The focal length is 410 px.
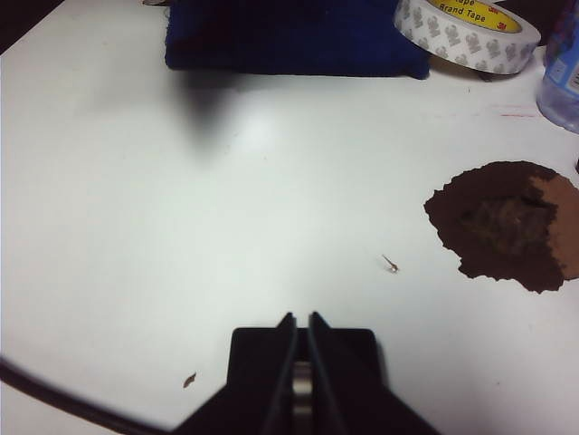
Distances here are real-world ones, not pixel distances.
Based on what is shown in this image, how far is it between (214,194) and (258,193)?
0.023 metres

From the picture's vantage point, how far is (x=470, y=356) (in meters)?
0.160

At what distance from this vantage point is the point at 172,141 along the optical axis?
24.6cm

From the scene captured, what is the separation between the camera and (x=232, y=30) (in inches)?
13.25

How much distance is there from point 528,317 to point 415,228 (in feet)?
0.199

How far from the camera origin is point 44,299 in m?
0.172

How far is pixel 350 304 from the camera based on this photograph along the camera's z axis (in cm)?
17.4

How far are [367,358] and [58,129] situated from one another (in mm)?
228

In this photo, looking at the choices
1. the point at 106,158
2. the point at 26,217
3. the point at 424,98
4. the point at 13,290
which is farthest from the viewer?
the point at 424,98

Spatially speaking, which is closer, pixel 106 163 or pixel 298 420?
pixel 298 420

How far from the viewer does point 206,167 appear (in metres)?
0.230

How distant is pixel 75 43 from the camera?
0.331 metres

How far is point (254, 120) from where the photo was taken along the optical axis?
262 millimetres

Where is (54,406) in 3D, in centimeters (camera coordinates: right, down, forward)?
(-8.3, 6.6, 14.3)

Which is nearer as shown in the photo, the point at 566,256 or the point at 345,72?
the point at 566,256

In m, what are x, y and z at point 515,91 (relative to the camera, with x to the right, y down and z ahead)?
(0.159, -0.090, 0.298)

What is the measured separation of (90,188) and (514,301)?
0.698 ft

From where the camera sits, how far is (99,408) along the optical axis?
144mm

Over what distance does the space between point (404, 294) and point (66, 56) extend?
0.997 feet

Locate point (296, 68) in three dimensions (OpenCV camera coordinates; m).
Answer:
(0.001, -0.110, 0.307)

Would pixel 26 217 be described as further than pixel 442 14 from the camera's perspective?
No

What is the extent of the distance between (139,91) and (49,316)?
0.171m

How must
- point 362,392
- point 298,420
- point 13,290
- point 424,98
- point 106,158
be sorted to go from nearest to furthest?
point 362,392 → point 298,420 → point 13,290 → point 106,158 → point 424,98
